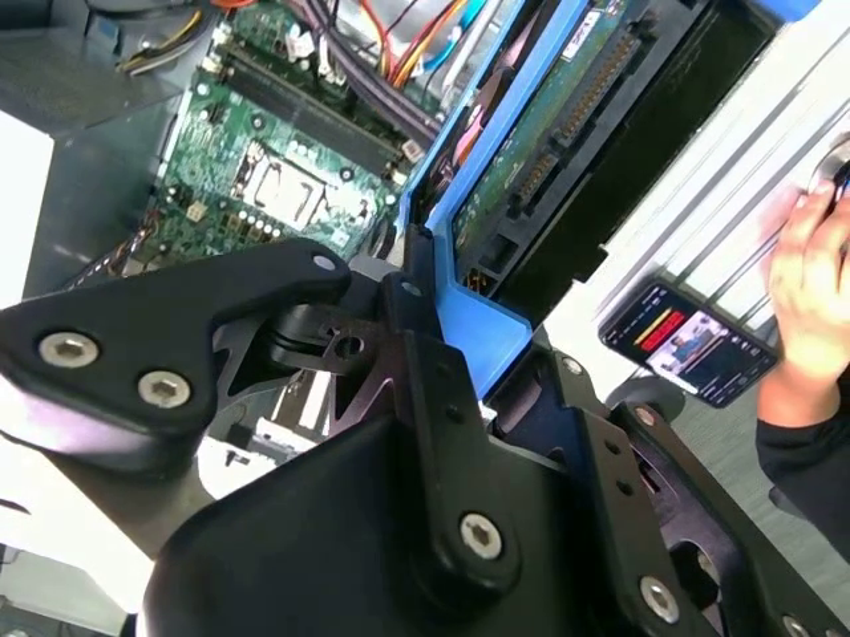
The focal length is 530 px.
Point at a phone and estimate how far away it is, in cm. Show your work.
Location: (662, 331)
Edges: (668, 378), (708, 311)
Size in the image = √((708 − 668)² + (378 − 311)²) = 78 px
Actual size ≈ 7.5 cm
Depth = focal length × actual size / size in the image = 530 × 7.5 / 78 = 51.0 cm
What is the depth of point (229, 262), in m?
0.095
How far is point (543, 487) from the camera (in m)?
0.087
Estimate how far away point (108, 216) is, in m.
0.374
